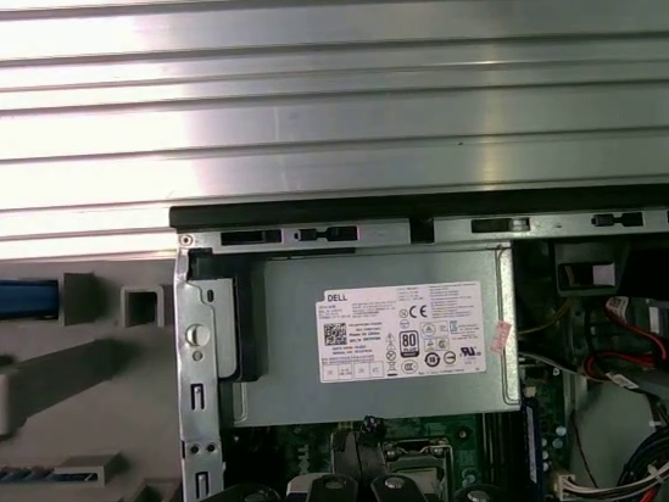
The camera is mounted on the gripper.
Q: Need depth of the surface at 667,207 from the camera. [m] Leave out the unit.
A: 0.221
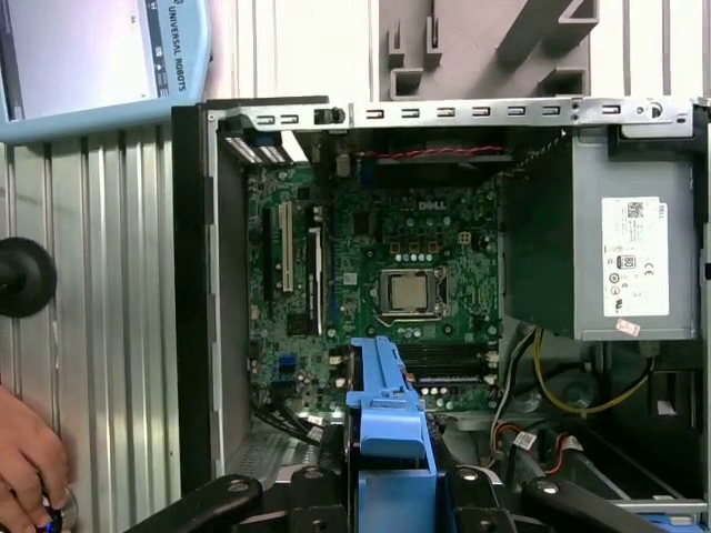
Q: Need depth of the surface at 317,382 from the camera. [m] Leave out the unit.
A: 0.434
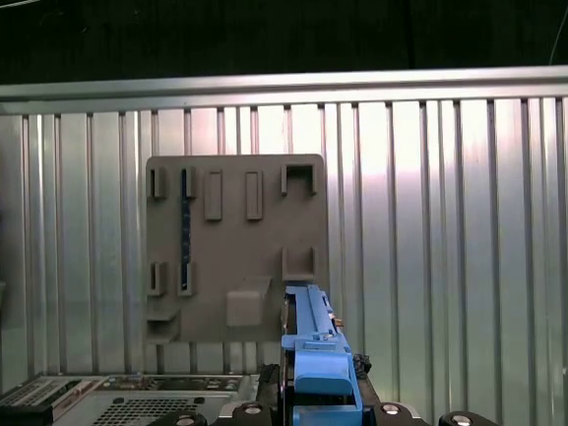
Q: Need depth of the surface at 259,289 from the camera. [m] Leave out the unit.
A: 0.335
